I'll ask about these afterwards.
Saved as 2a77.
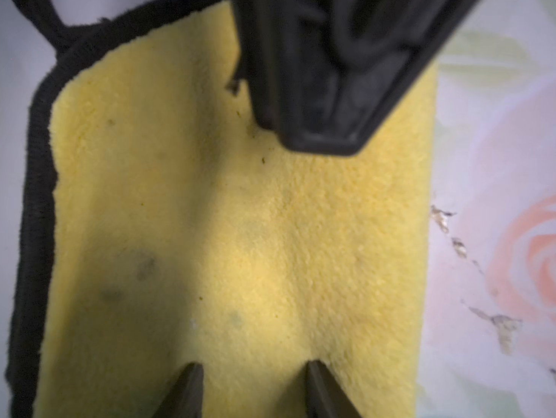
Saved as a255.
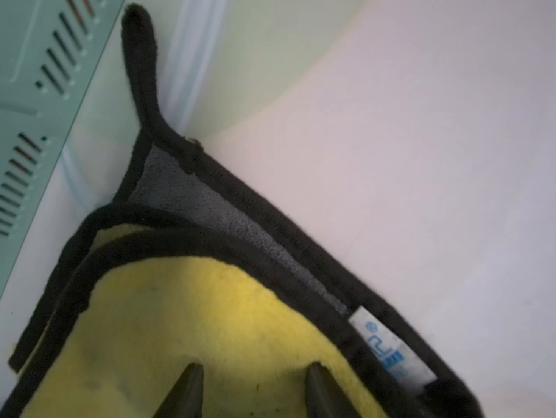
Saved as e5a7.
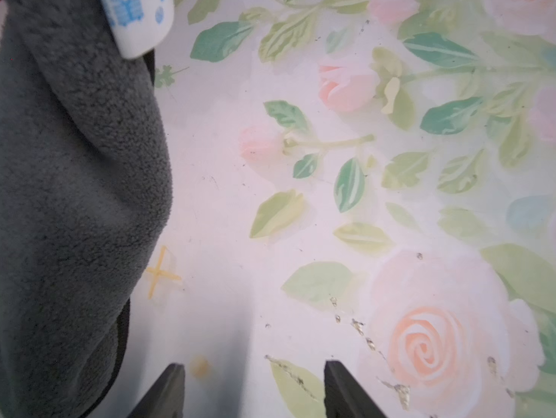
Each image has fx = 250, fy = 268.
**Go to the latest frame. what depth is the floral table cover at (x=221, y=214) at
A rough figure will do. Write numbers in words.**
seven inches

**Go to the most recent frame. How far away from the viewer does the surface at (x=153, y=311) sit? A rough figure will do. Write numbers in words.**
six inches

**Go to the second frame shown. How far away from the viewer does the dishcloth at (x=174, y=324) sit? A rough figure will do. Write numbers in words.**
four inches

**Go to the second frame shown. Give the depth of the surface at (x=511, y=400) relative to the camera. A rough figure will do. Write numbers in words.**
three inches

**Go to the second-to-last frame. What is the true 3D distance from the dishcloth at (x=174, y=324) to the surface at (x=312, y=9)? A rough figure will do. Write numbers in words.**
four inches

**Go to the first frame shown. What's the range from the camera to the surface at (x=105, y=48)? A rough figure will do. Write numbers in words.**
four inches

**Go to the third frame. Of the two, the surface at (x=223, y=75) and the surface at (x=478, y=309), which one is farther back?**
the surface at (x=223, y=75)

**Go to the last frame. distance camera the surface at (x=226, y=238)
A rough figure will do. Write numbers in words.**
seven inches

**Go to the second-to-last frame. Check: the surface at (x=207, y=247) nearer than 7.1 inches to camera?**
yes

